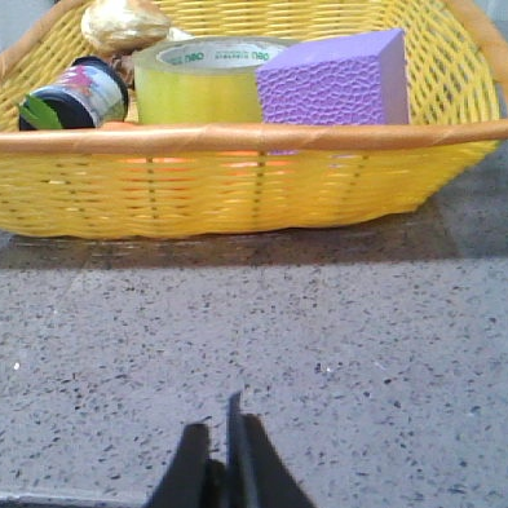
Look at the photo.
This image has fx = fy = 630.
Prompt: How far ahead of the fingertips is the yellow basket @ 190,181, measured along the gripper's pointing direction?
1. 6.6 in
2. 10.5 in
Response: 1

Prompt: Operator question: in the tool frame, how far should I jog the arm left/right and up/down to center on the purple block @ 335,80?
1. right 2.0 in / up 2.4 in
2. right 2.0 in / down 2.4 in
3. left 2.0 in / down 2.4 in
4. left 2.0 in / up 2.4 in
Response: 1

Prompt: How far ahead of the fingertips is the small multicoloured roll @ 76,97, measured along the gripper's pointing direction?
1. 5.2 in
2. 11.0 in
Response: 2

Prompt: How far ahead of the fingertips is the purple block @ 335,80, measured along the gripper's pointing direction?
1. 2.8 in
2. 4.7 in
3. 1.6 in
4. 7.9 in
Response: 4

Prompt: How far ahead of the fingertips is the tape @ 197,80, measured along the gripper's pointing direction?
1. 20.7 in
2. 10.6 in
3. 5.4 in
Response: 2

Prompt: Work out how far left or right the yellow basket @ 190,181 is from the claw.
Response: Left 0.5 in.

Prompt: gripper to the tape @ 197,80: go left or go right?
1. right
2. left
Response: 2

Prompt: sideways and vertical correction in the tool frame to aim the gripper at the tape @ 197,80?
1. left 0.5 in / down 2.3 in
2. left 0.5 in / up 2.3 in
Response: 2

